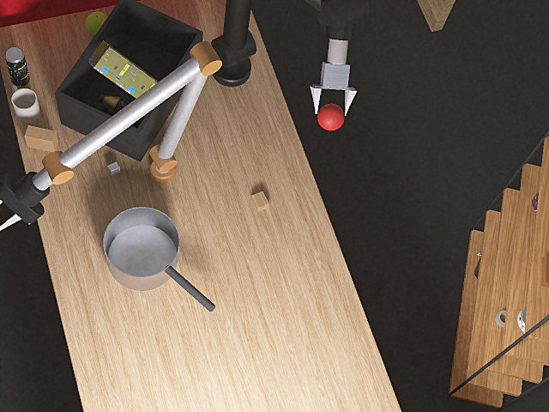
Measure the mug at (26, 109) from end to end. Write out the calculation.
True span ≈ 9.9 cm
Edges: (21, 88), (29, 122)
Span in pixels = √((29 - 21)² + (122 - 88)²) = 35 px
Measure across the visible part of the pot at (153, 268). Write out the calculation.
True span ≈ 17.9 cm
Edges: (121, 284), (178, 256)
Span in pixels = √((178 - 121)² + (284 - 256)²) = 64 px
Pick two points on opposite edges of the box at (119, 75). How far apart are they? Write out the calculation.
True span ≈ 7.4 cm
Edges: (114, 83), (130, 61)
Span in pixels = √((130 - 114)² + (83 - 61)²) = 27 px
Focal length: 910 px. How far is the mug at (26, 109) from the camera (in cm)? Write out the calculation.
Depth = focal length · true span / span in pixels = 910 · 9.9 / 35 = 257.4 cm
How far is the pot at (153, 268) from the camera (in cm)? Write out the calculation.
Depth = focal length · true span / span in pixels = 910 · 17.9 / 64 = 254.5 cm
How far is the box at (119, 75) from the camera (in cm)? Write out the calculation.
Depth = focal length · true span / span in pixels = 910 · 7.4 / 27 = 249.4 cm
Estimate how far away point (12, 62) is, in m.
2.55
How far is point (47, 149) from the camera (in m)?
2.59
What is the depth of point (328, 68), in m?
2.29
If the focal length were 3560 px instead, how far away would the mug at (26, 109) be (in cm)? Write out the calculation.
Depth = focal length · true span / span in pixels = 3560 · 9.9 / 35 = 1007.0 cm
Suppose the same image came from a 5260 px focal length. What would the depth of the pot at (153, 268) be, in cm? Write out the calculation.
Depth = focal length · true span / span in pixels = 5260 · 17.9 / 64 = 1471.2 cm
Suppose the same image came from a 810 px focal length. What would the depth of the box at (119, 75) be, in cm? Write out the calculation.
Depth = focal length · true span / span in pixels = 810 · 7.4 / 27 = 222.0 cm
